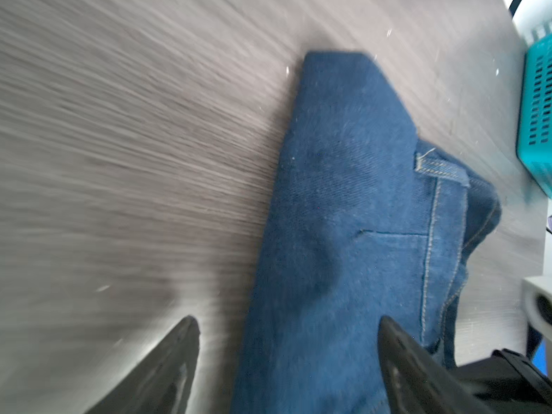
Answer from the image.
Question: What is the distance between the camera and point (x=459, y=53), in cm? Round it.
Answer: 25 centimeters

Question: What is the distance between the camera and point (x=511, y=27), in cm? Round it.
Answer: 35 centimeters

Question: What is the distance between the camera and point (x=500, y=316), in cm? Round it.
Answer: 36 centimeters

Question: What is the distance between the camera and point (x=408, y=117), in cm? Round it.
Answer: 14 centimeters

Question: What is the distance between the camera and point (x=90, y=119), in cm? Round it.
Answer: 9 centimeters

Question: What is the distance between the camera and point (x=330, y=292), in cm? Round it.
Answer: 12 centimeters

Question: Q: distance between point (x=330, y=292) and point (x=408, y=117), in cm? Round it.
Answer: 11 centimeters

